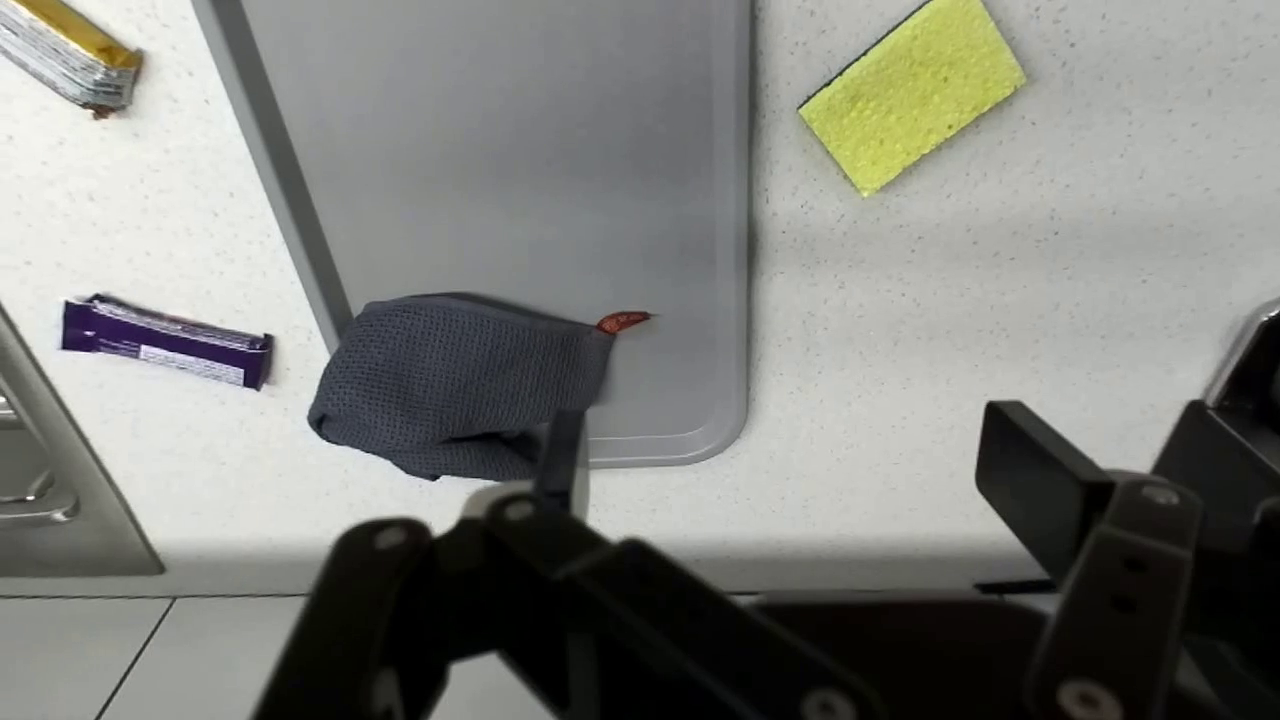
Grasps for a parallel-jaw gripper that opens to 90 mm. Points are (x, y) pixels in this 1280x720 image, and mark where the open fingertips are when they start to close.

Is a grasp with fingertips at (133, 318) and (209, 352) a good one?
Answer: No

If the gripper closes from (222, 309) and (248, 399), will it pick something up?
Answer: No

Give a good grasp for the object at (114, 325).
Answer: [[172, 374], [176, 294]]

